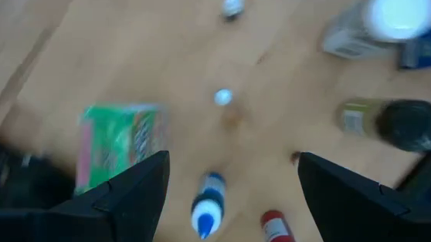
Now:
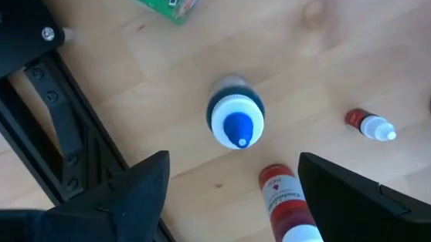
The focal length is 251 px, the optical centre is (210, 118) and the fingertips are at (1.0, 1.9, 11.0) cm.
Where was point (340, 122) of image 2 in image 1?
[290, 164]
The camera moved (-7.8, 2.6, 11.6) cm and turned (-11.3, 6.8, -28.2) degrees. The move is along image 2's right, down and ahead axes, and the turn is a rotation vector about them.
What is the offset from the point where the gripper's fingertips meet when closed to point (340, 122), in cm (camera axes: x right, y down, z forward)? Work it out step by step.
Same point in image 1: (290, 164)
Lens distortion: small
With the camera's turn undone = (290, 164) rotated by (11.3, -6.8, 28.2) degrees = (240, 139)
Parallax in x = 240 - 340 = -100 px
Pixels from centre = 240 - 210 = 30 px
Depth = (focal length * move right - pixels from centre * move ahead) / parallax = (251 * (-7.8) - 30 * 11.6) / (-100) = (-1957.8 - 348) / (-100) = -2305.8 / (-100) = 23.1 cm
Right of the camera = (x - centre x) * depth / focal length = (340 - 210) * 23.1 / 251 = 12.0 cm
Down from the camera = (y - centre y) * depth / focal length = (122 - 118) * 23.1 / 251 = 0.4 cm
Offset = (right, down, depth) - fingertips = (12.0, 0.4, 23.1) - (1.0, 1.9, 11.0) = (11.0, -1.5, 12.1) cm
Between the fingers? no
